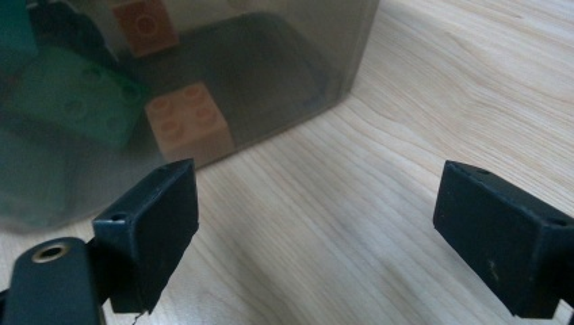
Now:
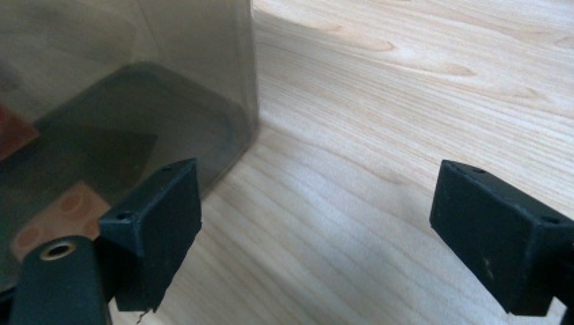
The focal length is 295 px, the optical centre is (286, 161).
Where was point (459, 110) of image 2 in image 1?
out of view
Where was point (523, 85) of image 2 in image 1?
out of view
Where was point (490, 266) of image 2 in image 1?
on the gripper
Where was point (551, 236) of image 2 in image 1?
on the gripper
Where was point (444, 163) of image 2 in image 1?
on the gripper
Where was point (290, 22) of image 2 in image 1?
[522, 83]
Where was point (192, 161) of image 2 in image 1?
on the gripper
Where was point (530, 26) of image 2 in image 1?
out of view
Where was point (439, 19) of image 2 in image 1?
out of view
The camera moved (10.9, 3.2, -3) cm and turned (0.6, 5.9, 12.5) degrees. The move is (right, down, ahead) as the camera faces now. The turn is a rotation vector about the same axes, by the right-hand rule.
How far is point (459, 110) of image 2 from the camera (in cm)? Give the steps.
Match in image 1: out of view, so can't triangulate
Depth ≈ 15.9 cm
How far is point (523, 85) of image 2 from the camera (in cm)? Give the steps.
Match in image 1: out of view, so can't triangulate
Depth ≈ 16.6 cm
